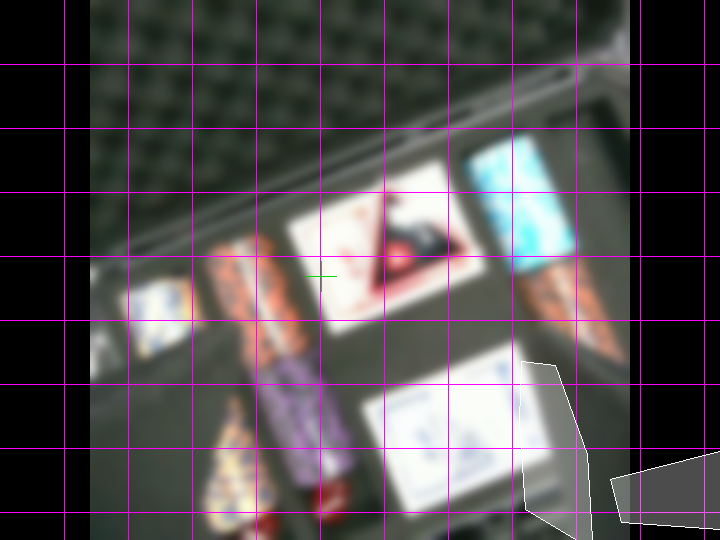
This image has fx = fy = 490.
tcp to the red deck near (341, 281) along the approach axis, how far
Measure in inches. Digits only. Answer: 3.3
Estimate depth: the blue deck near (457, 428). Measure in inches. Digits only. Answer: 10.3
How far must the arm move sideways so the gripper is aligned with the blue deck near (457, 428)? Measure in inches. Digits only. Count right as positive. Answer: 1.5
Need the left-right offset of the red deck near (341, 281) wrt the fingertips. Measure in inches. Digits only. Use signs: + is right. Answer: -1.0
